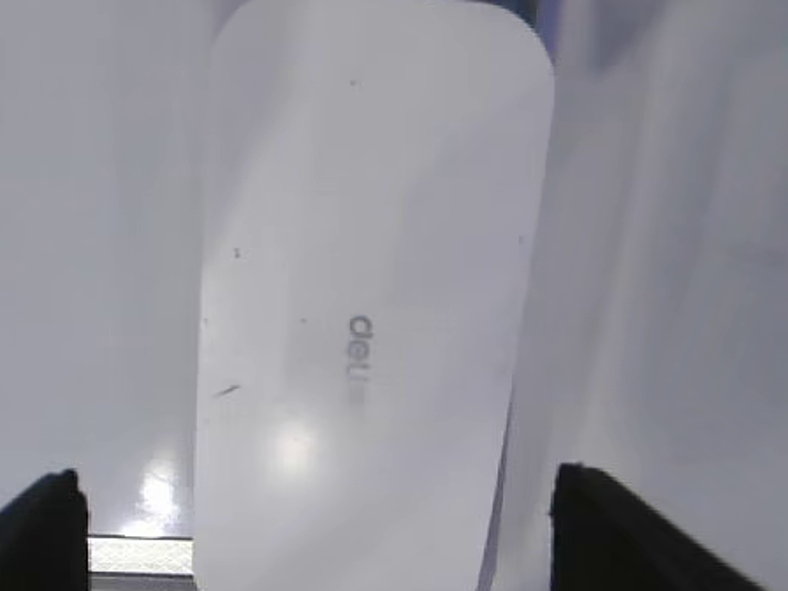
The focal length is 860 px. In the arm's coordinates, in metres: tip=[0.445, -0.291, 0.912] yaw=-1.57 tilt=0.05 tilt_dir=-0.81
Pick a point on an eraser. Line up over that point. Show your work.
Eraser: at (366, 305)
Where the gripper would land: (304, 374)
Gap right in the picture ≈ 0.012 m
Gap up in the picture ≈ 0.014 m
Picture right, in the arm's axes = (cos(yaw), sin(yaw)) = (cos(-1.57), sin(-1.57)) = (0.001, -1.000)
Picture up, in the arm's axes = (-sin(yaw), cos(yaw)) = (1.000, 0.001)
Move = gap right × picture right + gap up × picture up = 0.012 × (0.001, -1.000) + 0.014 × (1.000, 0.001) = (0.014, -0.012) m
New position = tip + move = (0.445, -0.291) + (0.014, -0.012) = (0.459, -0.303) m
Length of the move = √(0.014² + (-0.012)²) = 0.018 m
Lined up to begin with (within 0.02 m)? 0.018 < 0.02, so yes
